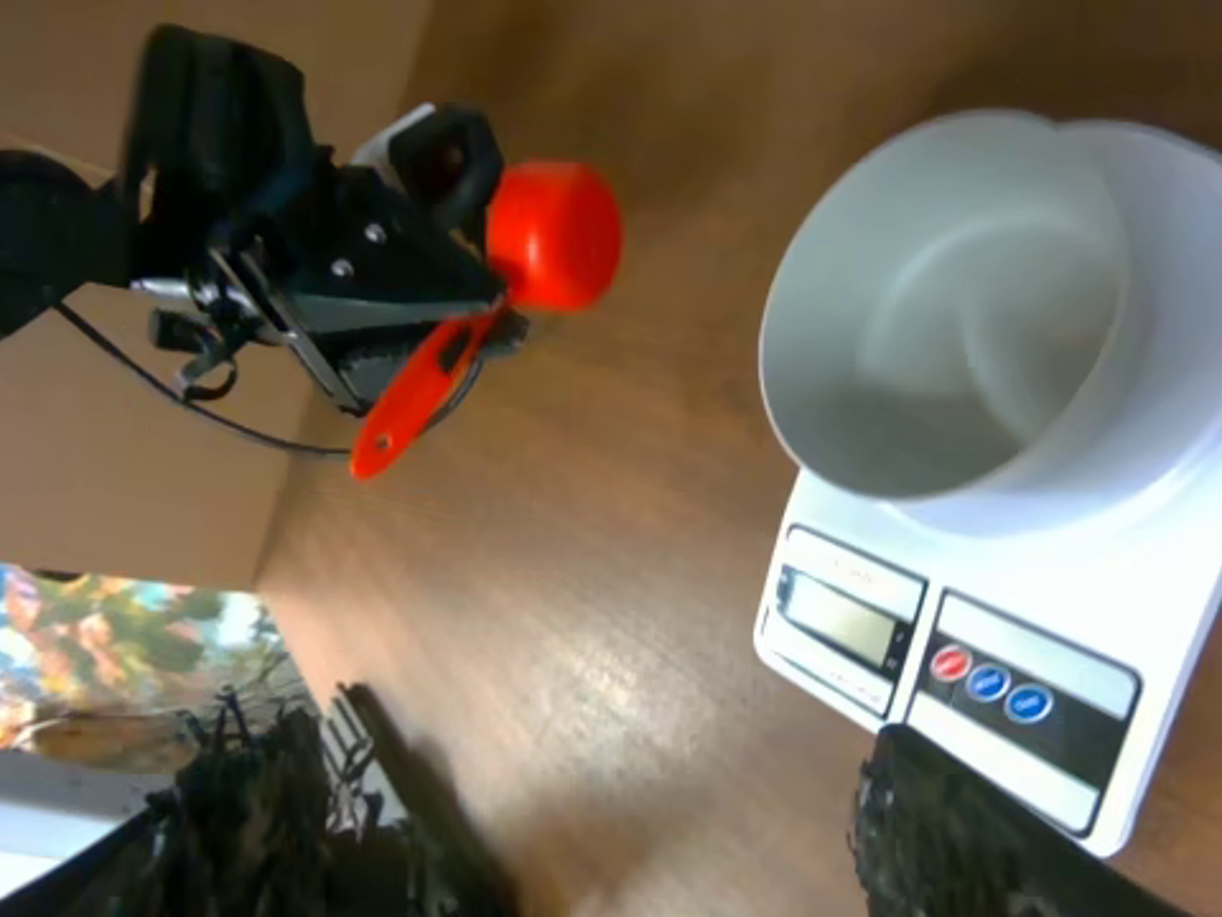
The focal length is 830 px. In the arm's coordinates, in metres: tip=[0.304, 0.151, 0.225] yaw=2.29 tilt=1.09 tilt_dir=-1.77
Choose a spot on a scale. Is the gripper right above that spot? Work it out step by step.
Scale: at (1009, 640)
Where the gripper would land: (1216, 761)
Gap right in the image ≈ -0.045 m
Gap up in the image ≈ 0.038 m
Image right, in the arm's axes = (cos(yaw), sin(yaw)) = (cos(2.29), sin(2.29)) = (-0.659, 0.752)
Image up, in the arm's axes = (-sin(yaw), cos(yaw)) = (-0.752, -0.659)
Move = gap right × image right + gap up × image up = -0.045 × (-0.659, 0.752) + 0.038 × (-0.752, -0.659) = (0.001, -0.059) m
New position = tip + move = (0.304, 0.151) + (0.001, -0.059) = (0.305, 0.092) m
Distance to move = √(0.001² + (-0.059)²) = 0.059 m
Lined up (within 0.02 m)? 0.059 ≥ 0.02, so no
